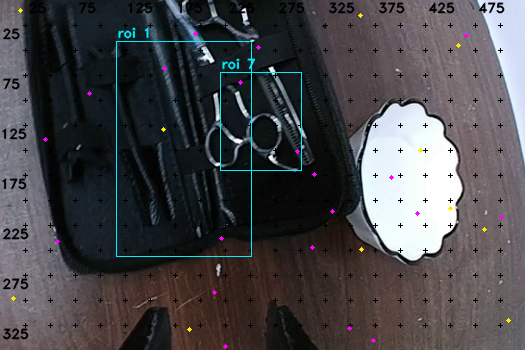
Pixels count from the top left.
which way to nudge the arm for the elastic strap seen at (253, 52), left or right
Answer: right
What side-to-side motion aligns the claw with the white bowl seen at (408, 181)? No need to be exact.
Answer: 16 centimetres to the right
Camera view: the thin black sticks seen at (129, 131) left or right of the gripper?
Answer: left
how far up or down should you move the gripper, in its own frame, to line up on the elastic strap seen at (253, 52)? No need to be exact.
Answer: 5 centimetres up
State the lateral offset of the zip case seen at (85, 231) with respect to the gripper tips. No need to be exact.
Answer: 9 centimetres to the left
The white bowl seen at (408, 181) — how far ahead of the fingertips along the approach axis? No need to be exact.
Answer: about 15 centimetres
